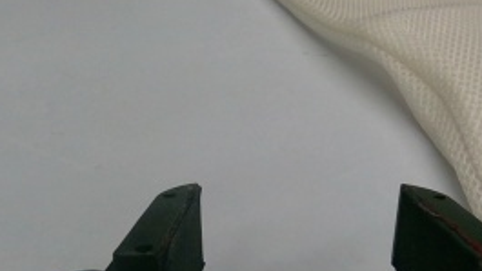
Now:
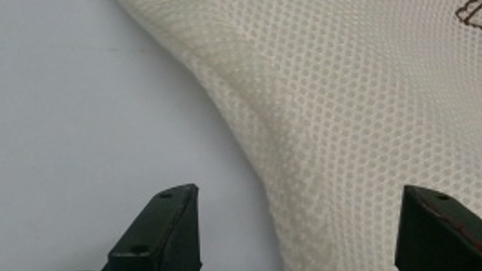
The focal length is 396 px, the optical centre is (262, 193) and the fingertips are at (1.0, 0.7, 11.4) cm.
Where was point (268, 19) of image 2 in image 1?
[430, 30]
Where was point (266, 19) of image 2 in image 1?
[428, 30]
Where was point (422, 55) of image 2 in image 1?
out of view
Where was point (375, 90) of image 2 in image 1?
out of view
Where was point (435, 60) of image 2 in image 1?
out of view
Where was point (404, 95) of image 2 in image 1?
out of view
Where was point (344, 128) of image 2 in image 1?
out of view
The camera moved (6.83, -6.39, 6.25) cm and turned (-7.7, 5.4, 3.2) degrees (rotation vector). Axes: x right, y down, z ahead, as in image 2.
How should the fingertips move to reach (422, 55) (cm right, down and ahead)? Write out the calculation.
Match in image 1: out of view, so can't triangulate
Depth by eye ≈ 20.6 cm
Right of the camera = (x − centre x) × depth / focal length = (422 − 262) × 20.6 / 396 = 8.3 cm
Down from the camera = (y − centre y) × depth / focal length = (55 − 193) × 20.6 / 396 = -7.2 cm
From the fingertips = (right, down, depth) − fingertips = (8.3, -7.2, 20.6) − (1.0, 0.7, 11.4) = (7.3, -7.9, 9.2) cm
Between the fingers? no
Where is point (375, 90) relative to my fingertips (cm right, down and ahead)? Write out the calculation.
Match in image 1: out of view, so can't triangulate
Depth by eye ≈ 17.8 cm
Right of the camera = (x − centre x) × depth / focal length = (375 − 262) × 17.8 / 396 = 5.1 cm
Down from the camera = (y − centre y) × depth / focal length = (90 − 193) × 17.8 / 396 = -4.6 cm
From the fingertips = (right, down, depth) − fingertips = (5.1, -4.6, 17.8) − (1.0, 0.7, 11.4) = (4.1, -5.3, 6.4) cm
Between the fingers? no
